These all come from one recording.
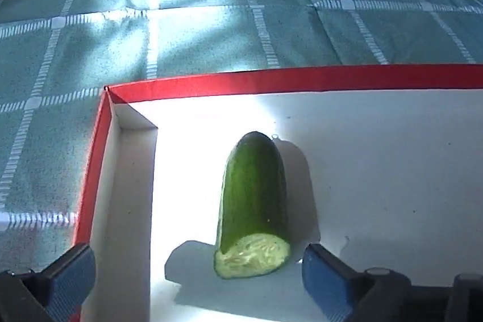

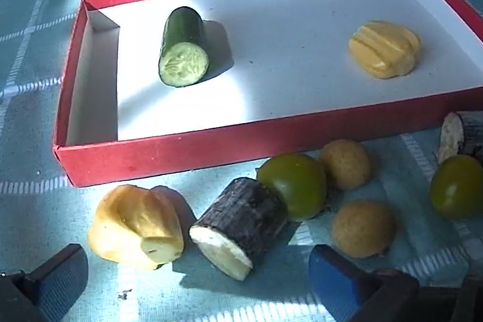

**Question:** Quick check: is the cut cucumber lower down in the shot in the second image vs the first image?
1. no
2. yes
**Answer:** 1. no

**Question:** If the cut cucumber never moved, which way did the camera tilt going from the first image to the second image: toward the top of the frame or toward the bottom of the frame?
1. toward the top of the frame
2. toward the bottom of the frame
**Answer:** 2. toward the bottom of the frame

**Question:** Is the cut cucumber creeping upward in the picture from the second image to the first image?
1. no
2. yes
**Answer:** 1. no

